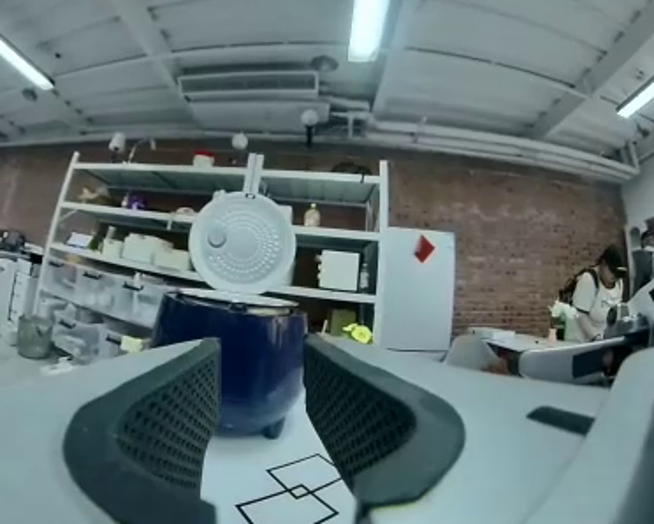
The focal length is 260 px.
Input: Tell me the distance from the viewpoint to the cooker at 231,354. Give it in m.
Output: Roughly 0.34 m from the viewpoint.
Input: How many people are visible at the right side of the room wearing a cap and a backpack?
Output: There is one such person visible.
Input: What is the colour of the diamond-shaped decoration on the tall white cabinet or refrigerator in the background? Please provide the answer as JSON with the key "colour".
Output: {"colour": "red"}
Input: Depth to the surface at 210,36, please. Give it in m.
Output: 1.41 m, roughly.
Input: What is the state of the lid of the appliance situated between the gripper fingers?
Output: Open and raised
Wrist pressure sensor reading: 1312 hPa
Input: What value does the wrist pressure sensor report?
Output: 1312 hPa
